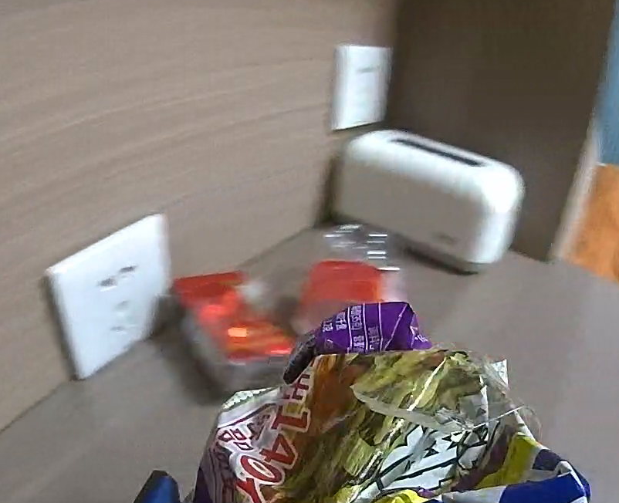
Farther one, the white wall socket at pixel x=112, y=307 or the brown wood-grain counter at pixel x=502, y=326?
The brown wood-grain counter sits farther back.
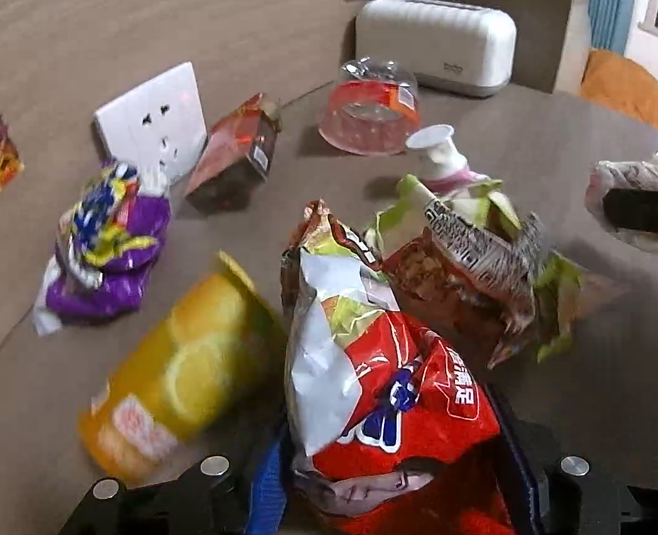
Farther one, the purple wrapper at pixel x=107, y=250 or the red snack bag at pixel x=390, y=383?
The purple wrapper sits farther back.
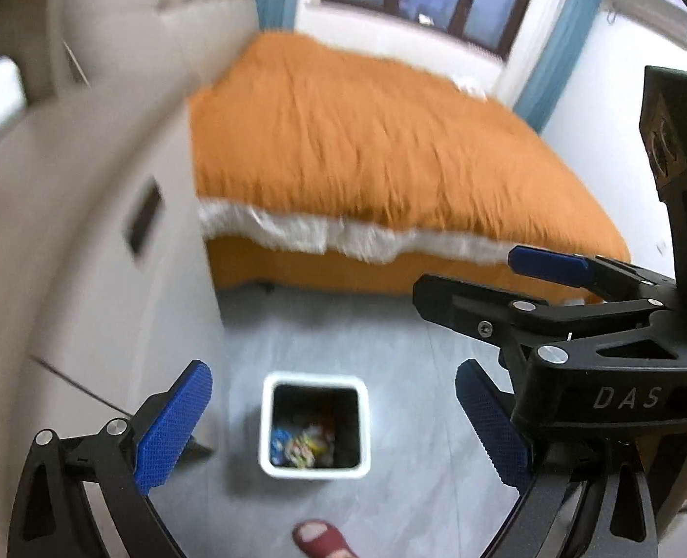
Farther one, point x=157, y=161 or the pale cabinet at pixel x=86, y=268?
Point x=157, y=161 sits farther back.
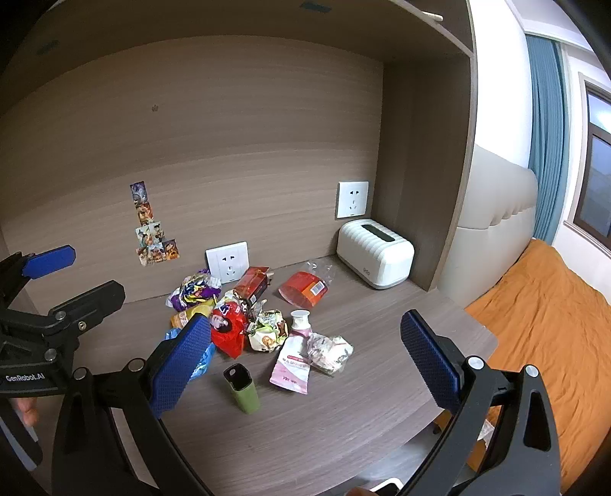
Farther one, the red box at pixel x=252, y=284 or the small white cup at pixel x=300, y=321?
The red box sits farther back.
